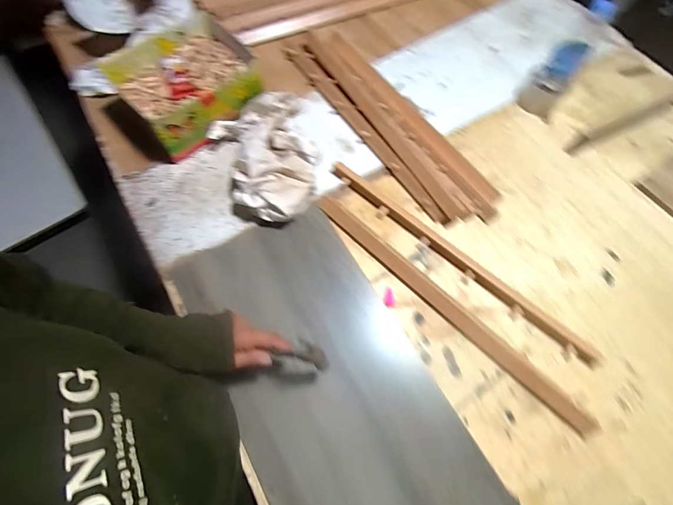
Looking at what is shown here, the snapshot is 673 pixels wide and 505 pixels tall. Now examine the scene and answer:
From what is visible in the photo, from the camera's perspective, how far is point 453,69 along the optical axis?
792 millimetres

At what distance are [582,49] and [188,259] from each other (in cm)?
85.9

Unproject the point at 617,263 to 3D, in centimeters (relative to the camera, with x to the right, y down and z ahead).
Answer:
(50.1, 2.0, 60.8)

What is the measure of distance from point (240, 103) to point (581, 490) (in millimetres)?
854

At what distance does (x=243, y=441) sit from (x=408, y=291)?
34.8 cm

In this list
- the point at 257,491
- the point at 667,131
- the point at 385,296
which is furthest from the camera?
the point at 667,131

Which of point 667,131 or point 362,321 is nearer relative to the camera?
point 362,321

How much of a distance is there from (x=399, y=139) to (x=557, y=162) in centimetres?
33.2

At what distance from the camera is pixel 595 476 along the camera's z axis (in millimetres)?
487

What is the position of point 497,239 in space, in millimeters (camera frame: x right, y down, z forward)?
(302, -24, 638)

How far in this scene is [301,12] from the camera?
33.17 inches

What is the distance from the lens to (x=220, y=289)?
0.587 metres

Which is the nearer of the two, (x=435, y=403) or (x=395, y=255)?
(x=435, y=403)

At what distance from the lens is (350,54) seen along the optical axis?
0.785 m

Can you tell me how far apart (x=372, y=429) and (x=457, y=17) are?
99.3 centimetres

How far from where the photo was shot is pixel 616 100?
29.33 inches

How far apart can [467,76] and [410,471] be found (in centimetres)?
81.3

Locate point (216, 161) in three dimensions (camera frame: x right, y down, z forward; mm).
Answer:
(-240, -182, 683)

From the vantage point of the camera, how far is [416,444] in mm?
512

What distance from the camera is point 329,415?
1.733ft

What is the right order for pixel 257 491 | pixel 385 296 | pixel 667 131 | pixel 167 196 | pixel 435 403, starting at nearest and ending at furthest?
1. pixel 257 491
2. pixel 435 403
3. pixel 385 296
4. pixel 167 196
5. pixel 667 131

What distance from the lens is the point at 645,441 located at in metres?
0.508

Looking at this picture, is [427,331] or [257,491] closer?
[257,491]
